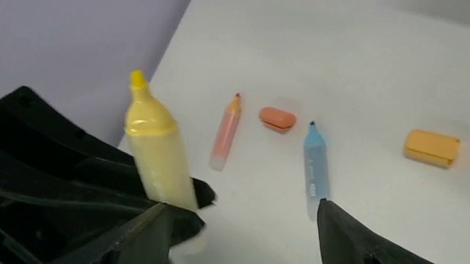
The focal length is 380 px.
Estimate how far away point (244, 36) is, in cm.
52.7
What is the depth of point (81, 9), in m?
0.601
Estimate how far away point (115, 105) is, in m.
0.710
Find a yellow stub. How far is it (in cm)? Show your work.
Position in the image: (426, 147)
Endpoints: (406, 141), (457, 154)
Apparent size = sqrt((457 - 406)^2 + (154 - 141)^2) = 53 px
Physical size: about 4.0 cm
Distance = focal length * physical size / apparent size = 380 * 4.0 / 53 = 28.7 cm
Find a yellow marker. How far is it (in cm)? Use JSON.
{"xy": [151, 128], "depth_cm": 16.1}
